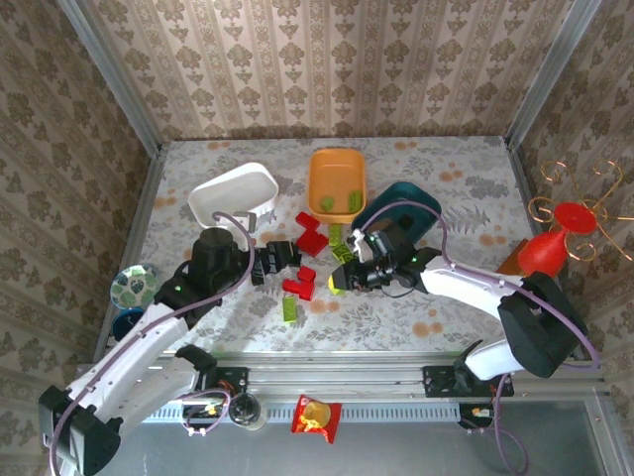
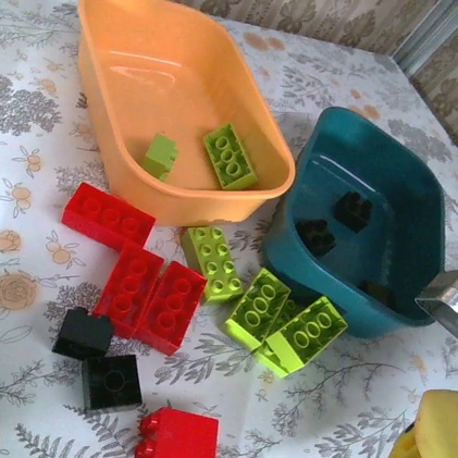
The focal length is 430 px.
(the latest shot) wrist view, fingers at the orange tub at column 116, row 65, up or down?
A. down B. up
B. up

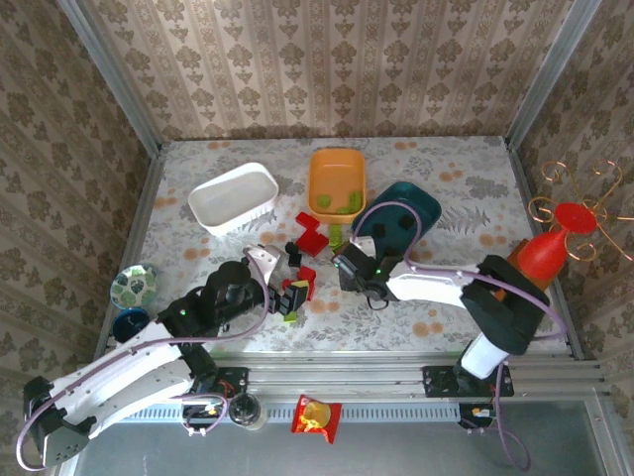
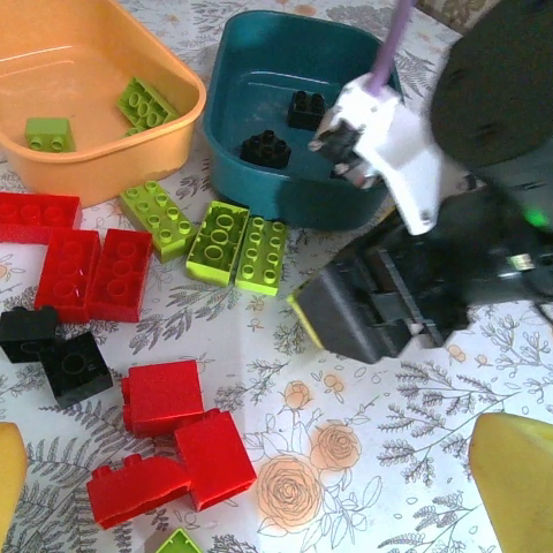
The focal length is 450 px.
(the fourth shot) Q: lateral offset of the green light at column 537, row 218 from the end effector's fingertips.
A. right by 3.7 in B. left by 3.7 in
A. right by 3.7 in

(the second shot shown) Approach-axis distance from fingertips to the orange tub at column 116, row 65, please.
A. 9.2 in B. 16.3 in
B. 16.3 in

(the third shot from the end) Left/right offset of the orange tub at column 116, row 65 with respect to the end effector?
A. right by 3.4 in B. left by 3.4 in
B. left by 3.4 in

